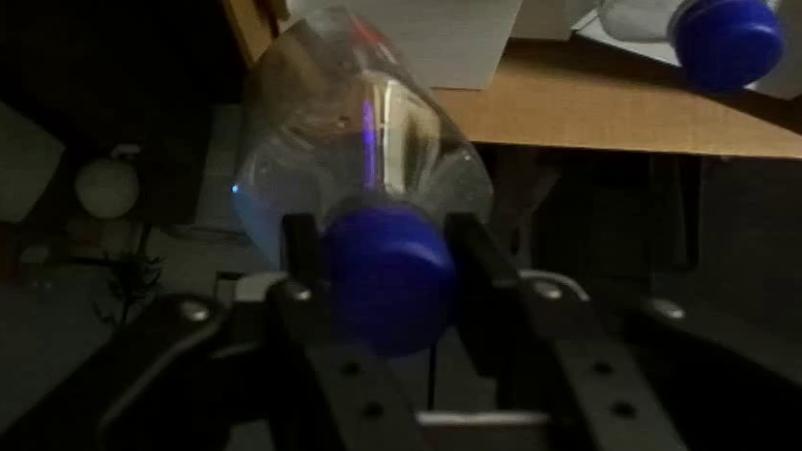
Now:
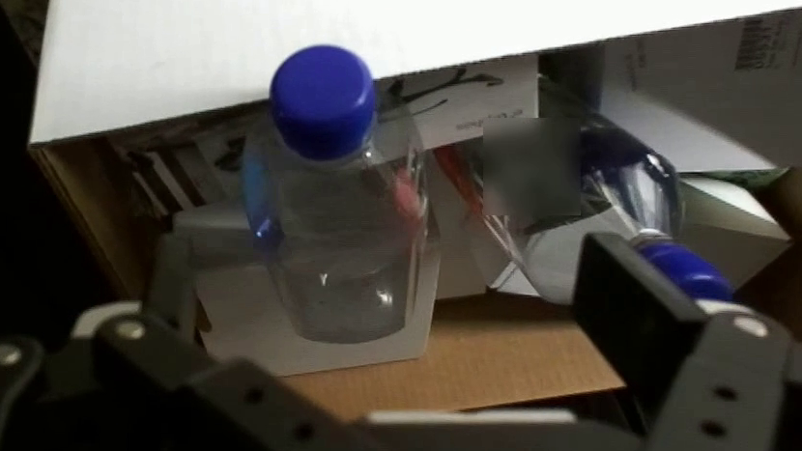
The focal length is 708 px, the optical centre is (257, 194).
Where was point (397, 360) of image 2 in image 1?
[461, 88]
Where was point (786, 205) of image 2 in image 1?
out of view
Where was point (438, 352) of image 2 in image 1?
[501, 89]
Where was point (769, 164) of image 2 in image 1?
out of view
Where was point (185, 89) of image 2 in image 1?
out of view
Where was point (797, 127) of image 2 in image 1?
out of view
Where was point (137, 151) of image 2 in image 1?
out of view
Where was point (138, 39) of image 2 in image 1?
out of view
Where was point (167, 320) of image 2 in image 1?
on the gripper
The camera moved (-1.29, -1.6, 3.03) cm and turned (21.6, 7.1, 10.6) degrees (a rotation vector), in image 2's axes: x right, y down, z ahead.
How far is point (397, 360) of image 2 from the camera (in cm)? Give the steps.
Match in image 1: (461, 88)
Lens distortion: small
With the camera's turn undone = (461, 88) rotated by (-21.6, -7.1, -10.6) degrees = (372, 329)
Shift in y = 329 - 360 = -31 px
Pixels from centre = 329 - 194 = 135 px
Depth = (focal length * move down - pixels from centre * move ahead) / shift = (708 * (-1.6) - 135 * 3.03) / (-31) = (-1132.8 - 409.05) / (-31) = -1541.85 / (-31) = 49.7 cm
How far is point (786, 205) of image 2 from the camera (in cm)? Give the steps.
Match in image 1: out of view, so can't triangulate
Depth: about 43.3 cm
